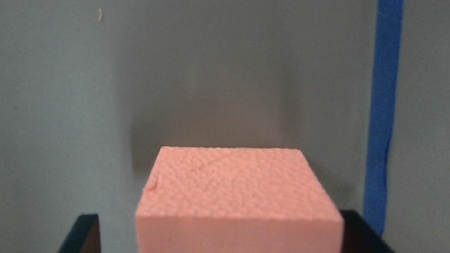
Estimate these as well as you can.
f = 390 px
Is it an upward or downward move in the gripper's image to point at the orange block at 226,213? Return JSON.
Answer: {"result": "up"}
